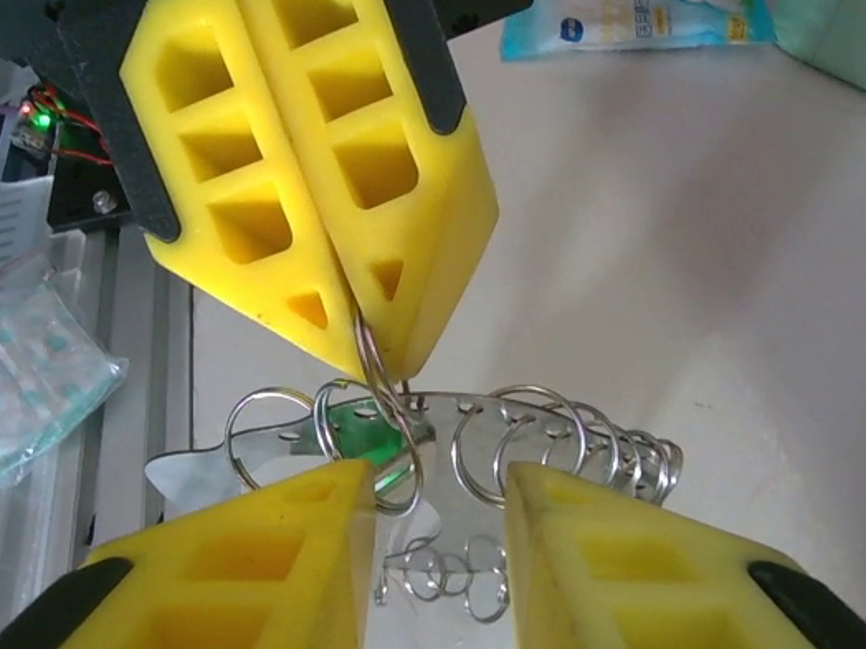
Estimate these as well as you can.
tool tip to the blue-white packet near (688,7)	16.8 in
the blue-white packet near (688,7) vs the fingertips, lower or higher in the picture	higher
